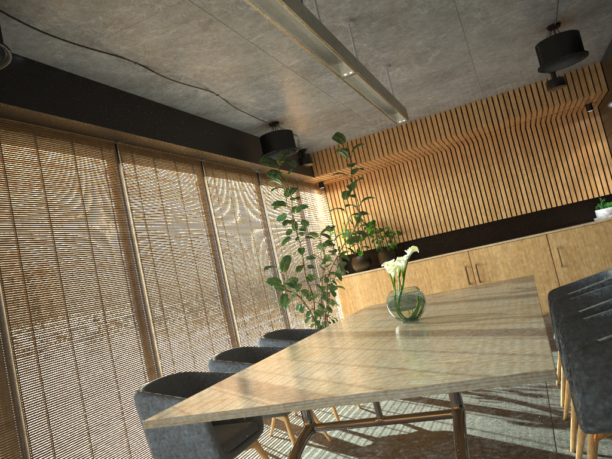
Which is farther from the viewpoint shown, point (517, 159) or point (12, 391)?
point (517, 159)

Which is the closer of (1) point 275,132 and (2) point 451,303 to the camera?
(2) point 451,303

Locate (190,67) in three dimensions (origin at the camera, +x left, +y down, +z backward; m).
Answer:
(1.05, -1.47, -4.81)

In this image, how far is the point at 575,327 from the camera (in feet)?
9.93

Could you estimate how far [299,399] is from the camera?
223cm

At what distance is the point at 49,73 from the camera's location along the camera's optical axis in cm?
419

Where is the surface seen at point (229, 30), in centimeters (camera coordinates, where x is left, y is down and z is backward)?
(62, -161, -429)

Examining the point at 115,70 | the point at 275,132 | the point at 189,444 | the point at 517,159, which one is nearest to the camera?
the point at 189,444

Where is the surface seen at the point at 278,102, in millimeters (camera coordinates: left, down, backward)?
(329, -1505, -6283)

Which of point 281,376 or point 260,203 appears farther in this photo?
point 260,203

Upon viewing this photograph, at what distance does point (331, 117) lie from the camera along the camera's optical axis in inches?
291

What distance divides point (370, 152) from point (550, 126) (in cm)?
305

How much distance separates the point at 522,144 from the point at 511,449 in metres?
6.64

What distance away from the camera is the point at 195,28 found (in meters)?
4.15

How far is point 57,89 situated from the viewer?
4.23 m

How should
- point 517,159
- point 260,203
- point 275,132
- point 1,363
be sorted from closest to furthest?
point 1,363
point 275,132
point 260,203
point 517,159

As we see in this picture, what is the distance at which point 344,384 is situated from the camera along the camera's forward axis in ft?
7.63

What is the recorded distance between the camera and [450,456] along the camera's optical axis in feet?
12.0

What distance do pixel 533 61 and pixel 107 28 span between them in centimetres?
539

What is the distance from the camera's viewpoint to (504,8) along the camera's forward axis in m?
5.04

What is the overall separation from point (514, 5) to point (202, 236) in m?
4.00

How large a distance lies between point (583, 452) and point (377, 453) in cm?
151

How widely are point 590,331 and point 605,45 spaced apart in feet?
17.8
